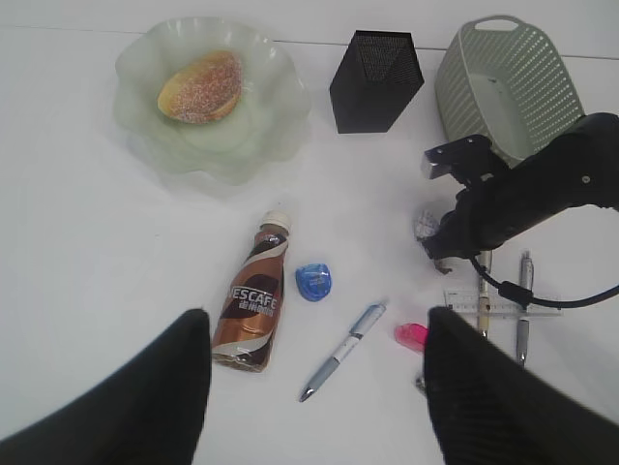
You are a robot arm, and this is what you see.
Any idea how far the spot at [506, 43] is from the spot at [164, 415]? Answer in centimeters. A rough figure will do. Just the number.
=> 72
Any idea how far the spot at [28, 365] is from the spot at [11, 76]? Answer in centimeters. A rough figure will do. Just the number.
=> 32
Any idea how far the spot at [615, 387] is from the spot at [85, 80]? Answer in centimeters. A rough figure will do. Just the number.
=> 73
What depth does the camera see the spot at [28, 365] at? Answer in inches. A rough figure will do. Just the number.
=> 18
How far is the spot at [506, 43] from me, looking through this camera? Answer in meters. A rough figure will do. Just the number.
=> 0.67
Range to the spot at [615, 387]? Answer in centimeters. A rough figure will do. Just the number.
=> 58
